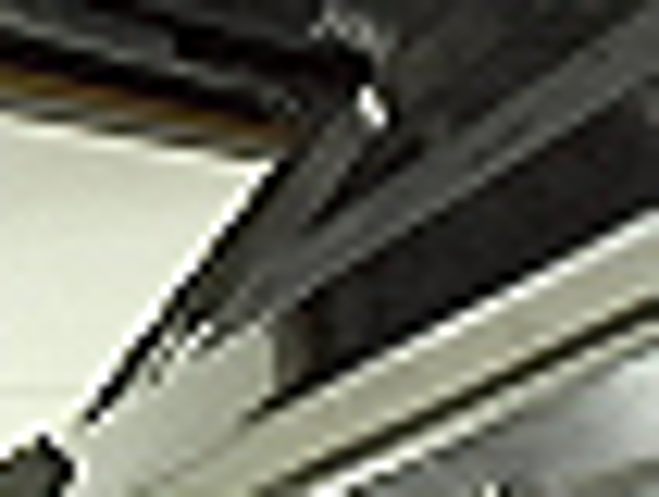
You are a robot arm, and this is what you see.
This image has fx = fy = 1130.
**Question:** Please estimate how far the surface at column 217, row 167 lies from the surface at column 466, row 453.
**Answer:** Approximately 61.1 cm.

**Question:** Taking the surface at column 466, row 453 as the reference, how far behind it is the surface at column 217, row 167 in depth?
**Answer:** Looks like 59.0 cm.

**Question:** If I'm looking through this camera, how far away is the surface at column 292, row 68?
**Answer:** Maybe 86.5 cm.

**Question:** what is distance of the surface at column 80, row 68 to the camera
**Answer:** Roughly 74.0 cm from the viewpoint.

